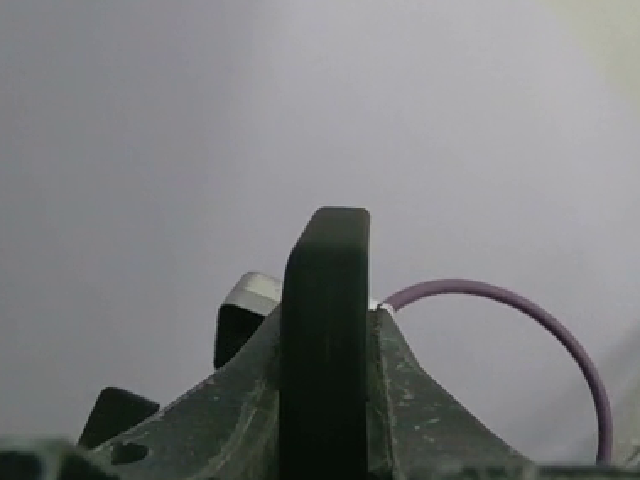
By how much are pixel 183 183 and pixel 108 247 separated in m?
0.102

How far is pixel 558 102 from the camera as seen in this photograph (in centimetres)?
88.1

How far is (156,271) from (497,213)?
0.397 meters

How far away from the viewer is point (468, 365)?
2.853 feet

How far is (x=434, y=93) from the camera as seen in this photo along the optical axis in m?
0.843

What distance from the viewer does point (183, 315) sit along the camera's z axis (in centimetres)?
79.1

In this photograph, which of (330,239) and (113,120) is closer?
(330,239)

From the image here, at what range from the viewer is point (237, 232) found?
79.9 centimetres

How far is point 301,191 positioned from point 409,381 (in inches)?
28.13

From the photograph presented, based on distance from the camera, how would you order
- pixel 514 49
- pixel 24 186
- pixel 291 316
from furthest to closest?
pixel 514 49
pixel 24 186
pixel 291 316

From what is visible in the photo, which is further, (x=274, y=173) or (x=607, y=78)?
(x=607, y=78)

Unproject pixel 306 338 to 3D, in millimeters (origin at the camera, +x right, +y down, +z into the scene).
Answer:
(-2, 14, 106)

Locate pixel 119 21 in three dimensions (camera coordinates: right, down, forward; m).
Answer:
(-0.211, -0.231, 0.782)

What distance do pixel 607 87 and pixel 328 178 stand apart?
15.22 inches

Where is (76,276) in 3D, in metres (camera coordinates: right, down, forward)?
(-0.252, 0.038, 0.778)

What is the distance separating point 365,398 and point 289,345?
1.4 centimetres

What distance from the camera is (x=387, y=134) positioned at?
0.830 meters

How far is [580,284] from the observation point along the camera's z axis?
88.3cm

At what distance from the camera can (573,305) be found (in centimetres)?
88.2

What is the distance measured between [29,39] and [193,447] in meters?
0.782

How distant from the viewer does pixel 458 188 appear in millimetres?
850

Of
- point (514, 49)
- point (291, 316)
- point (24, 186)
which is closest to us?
point (291, 316)

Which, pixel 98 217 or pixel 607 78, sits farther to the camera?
pixel 607 78
